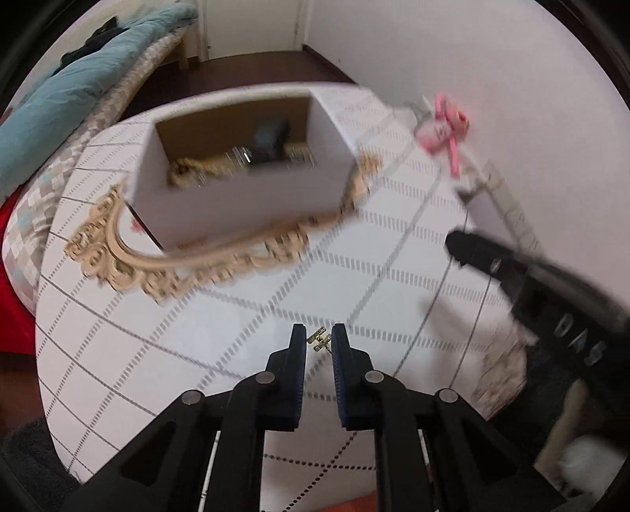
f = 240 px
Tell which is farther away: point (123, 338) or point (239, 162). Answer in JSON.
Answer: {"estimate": "point (239, 162)"}
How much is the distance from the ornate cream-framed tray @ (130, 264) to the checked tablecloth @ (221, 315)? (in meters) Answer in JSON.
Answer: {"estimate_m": 0.111}
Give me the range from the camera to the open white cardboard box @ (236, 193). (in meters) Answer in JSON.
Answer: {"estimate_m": 0.166}
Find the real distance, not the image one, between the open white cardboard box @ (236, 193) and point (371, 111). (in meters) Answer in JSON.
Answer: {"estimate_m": 0.308}
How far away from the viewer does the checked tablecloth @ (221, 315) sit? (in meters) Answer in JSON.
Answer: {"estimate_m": 0.179}
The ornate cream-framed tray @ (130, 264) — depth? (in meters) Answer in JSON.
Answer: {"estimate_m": 0.182}
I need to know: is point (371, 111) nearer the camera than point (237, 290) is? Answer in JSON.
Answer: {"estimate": false}
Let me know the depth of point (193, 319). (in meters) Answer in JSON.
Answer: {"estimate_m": 0.173}
